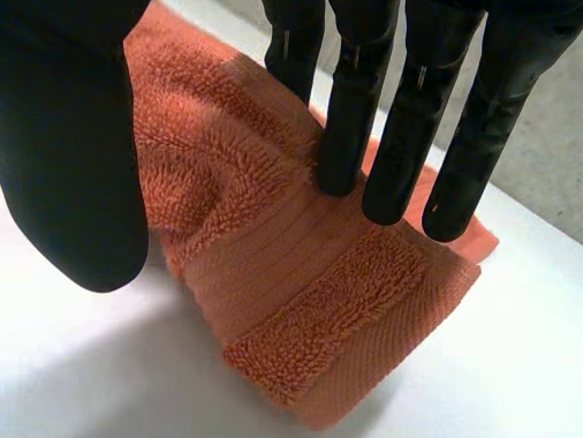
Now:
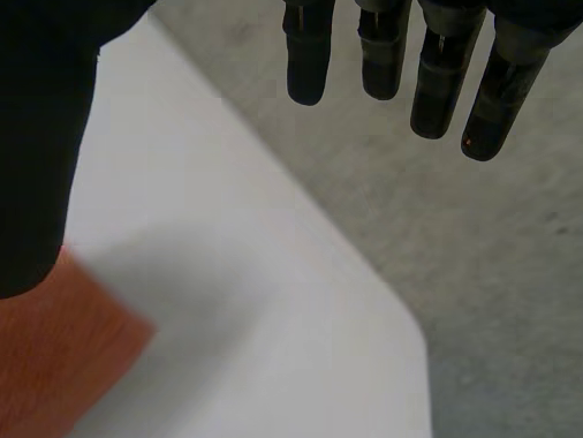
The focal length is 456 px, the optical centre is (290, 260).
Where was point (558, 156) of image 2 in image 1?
out of view
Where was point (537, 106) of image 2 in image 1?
out of view
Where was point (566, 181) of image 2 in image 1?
out of view
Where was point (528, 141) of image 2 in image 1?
out of view
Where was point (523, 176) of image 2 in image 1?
out of view
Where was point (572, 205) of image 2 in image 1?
out of view
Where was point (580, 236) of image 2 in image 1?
out of view
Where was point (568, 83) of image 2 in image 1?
out of view
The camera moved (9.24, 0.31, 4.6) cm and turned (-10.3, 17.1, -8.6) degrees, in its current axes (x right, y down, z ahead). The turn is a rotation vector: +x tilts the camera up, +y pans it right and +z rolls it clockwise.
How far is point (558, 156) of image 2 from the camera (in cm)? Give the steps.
Same point in image 1: out of view, so can't triangulate
Estimated depth ≈ 52.6 cm
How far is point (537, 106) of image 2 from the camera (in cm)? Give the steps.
Same point in image 1: out of view, so can't triangulate
Estimated depth ≈ 51.3 cm
